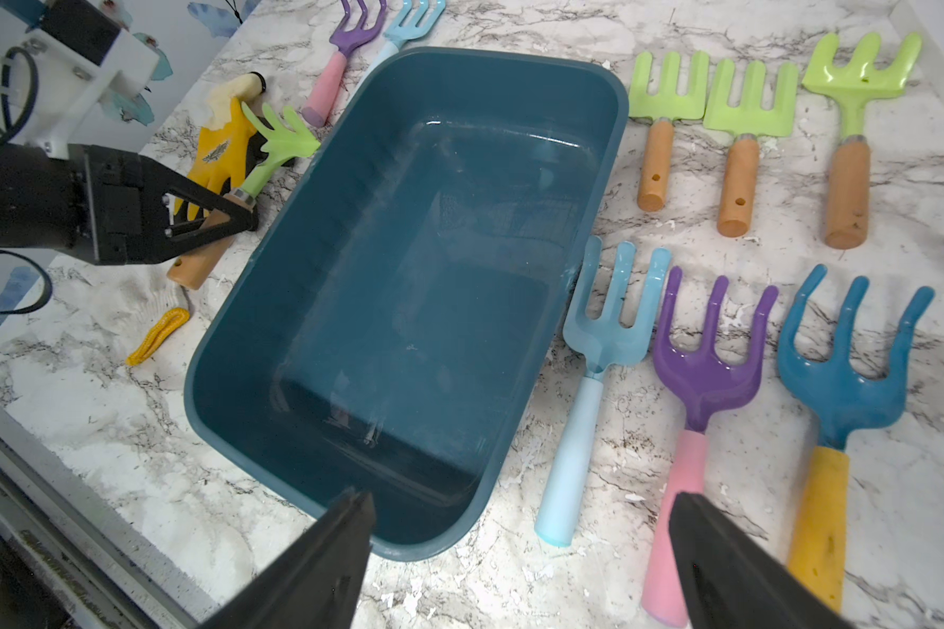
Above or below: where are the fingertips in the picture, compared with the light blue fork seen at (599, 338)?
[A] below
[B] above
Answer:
A
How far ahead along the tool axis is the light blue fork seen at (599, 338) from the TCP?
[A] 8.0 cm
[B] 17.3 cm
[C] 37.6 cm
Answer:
B
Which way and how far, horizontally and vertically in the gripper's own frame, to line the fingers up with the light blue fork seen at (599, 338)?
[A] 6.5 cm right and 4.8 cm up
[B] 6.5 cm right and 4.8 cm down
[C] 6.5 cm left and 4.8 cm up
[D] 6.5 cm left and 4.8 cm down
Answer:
B
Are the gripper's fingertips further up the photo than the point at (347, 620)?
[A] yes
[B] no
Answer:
A
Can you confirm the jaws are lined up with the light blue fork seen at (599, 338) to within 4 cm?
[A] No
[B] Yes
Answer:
A
